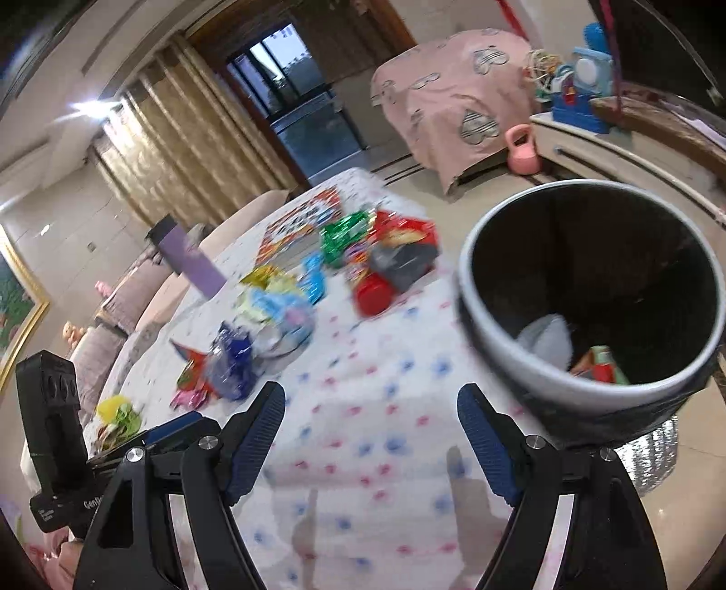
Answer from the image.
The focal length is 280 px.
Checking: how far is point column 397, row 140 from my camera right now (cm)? 289.7 cm
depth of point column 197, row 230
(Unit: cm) 208.9 cm
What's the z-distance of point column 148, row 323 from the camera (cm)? 145.2 cm
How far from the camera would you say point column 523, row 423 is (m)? 0.125 m
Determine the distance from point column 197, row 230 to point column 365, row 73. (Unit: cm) 260.5 cm
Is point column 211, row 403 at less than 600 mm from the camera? Yes
